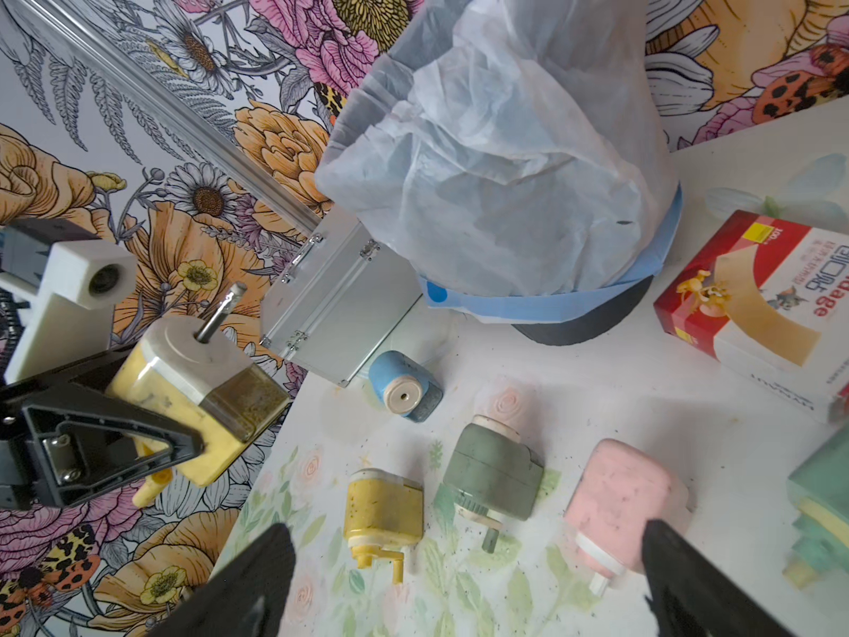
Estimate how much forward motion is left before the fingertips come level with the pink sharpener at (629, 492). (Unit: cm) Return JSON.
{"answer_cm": 9.8}

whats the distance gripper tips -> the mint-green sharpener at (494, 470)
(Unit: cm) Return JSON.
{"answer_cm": 21.1}

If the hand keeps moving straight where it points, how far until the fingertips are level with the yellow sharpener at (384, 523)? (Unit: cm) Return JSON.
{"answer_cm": 18.0}

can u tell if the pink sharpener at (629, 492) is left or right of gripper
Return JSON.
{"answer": "right"}

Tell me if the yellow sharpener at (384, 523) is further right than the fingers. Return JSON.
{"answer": false}

